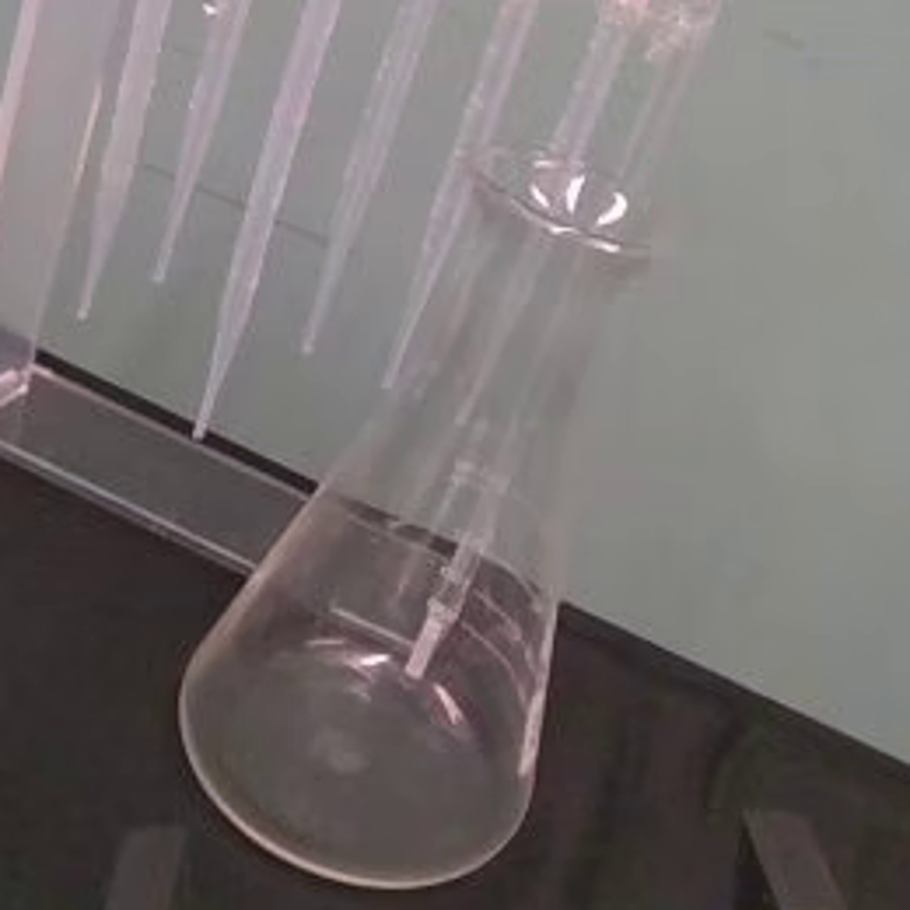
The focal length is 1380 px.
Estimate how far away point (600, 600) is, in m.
0.705
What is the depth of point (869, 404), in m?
0.630
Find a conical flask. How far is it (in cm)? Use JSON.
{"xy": [358, 712], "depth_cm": 30.4}
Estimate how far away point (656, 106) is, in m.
0.317
